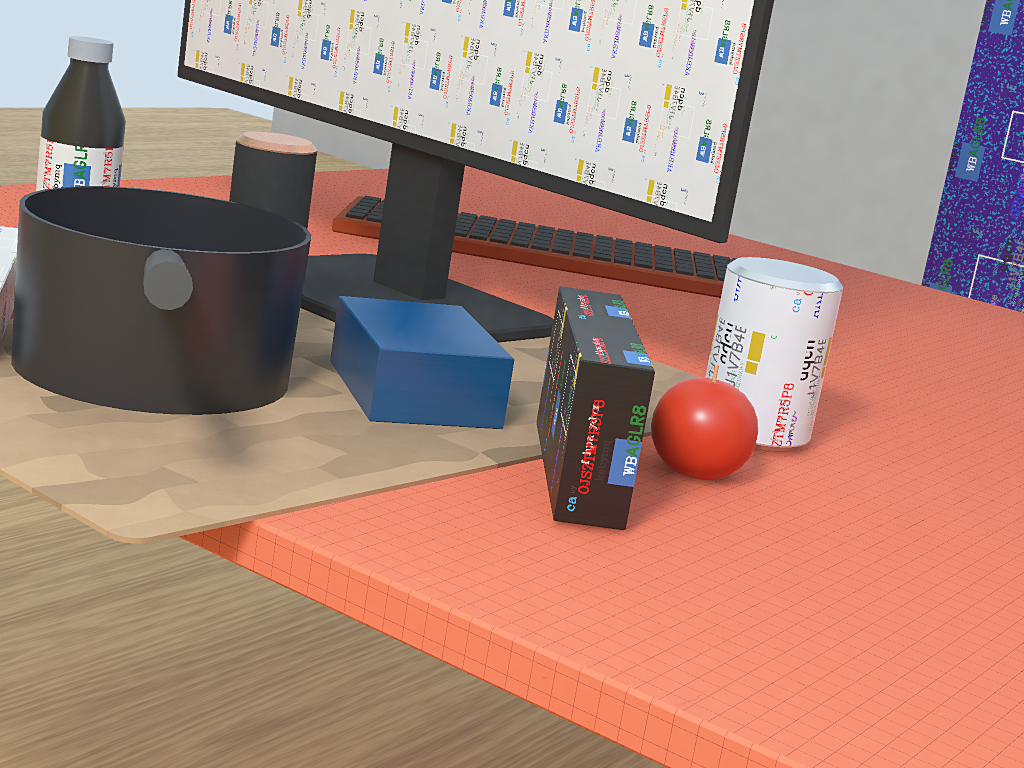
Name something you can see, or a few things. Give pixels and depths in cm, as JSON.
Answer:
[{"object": "monitor", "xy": [500, 109], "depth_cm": 118.6}, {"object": "can", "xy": [776, 343], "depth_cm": 104.7}]

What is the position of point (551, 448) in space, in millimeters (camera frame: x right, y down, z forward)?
(22, 36, 939)

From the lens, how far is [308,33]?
4.326 ft

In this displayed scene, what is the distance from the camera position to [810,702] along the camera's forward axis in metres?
0.724

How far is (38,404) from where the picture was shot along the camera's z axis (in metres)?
0.932

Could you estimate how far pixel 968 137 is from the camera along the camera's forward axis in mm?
1784

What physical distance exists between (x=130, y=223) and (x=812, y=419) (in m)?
0.452

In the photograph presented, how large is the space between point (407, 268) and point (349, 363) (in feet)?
0.787

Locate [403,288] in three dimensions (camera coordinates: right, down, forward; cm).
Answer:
(-8.2, -7.3, 128.5)

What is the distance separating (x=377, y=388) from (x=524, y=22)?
0.317 meters

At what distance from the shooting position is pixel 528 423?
3.427 ft

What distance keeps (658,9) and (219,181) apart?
716mm

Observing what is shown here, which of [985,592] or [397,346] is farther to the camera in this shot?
[397,346]

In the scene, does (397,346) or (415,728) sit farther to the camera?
(415,728)

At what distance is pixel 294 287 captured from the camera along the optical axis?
98.9cm

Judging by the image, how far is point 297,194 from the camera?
3.601ft

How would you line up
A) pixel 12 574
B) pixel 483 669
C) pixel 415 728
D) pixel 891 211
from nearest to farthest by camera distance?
pixel 483 669
pixel 415 728
pixel 12 574
pixel 891 211

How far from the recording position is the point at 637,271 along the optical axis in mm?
1520
